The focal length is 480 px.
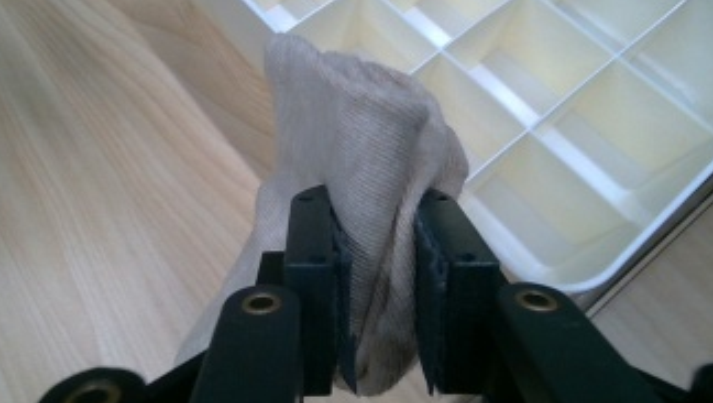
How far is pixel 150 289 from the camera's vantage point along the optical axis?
0.235 m

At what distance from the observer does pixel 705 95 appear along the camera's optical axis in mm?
276

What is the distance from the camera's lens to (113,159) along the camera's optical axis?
10.21 inches

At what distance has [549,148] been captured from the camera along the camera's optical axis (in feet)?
0.727

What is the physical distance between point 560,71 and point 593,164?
0.054 meters

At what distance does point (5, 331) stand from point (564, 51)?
0.319m

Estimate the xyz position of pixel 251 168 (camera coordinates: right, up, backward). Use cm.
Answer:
(-5.8, 1.8, -26.1)

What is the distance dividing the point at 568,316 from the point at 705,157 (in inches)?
7.27

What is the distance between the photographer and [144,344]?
226 millimetres

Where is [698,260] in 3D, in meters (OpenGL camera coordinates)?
(0.172, -0.030, -0.252)

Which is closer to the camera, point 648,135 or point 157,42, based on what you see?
point 648,135

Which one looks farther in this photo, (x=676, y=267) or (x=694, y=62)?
(x=694, y=62)

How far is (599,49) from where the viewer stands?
24.3 centimetres

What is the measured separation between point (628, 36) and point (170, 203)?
0.282 meters

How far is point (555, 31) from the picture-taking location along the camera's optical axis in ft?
0.838

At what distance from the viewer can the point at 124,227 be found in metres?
0.246
